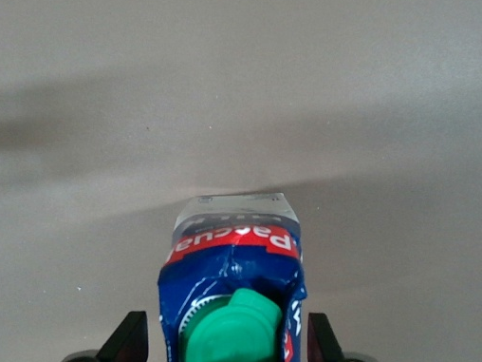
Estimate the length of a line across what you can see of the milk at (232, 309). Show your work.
Physical span ≈ 4.8 cm
Edge pixels: (159, 309), (301, 309)
Apparent span = 301 − 159 = 142 px
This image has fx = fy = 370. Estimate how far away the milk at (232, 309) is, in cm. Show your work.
Depth = focal length × physical span / apparent span = 370 × 4.8 / 142 = 12.5 cm
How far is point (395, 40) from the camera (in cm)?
28.2
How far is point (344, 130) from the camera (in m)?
0.29
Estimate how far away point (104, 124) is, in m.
0.29
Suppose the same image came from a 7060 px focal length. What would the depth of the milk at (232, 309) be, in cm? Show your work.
Depth = focal length × physical span / apparent span = 7060 × 4.8 / 142 = 238.6 cm
